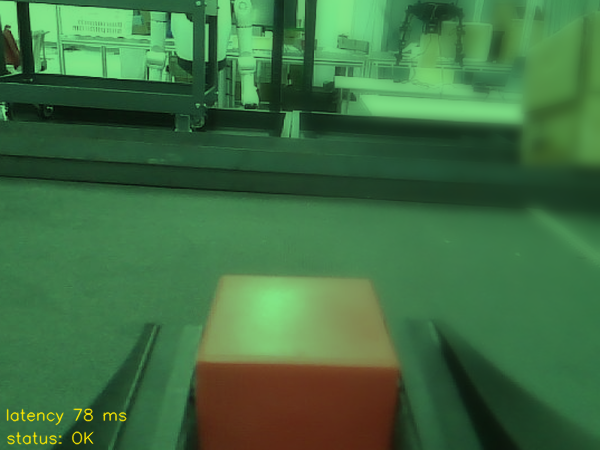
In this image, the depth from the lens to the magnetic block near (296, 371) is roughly 88mm.
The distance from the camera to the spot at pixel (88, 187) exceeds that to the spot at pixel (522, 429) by 891mm.
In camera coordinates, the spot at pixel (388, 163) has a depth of 981mm.
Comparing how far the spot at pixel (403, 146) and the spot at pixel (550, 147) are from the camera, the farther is the spot at pixel (403, 146).
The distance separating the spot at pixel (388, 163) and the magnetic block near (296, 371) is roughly 917mm.
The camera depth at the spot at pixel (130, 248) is 737mm.
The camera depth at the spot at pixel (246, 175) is 984mm.
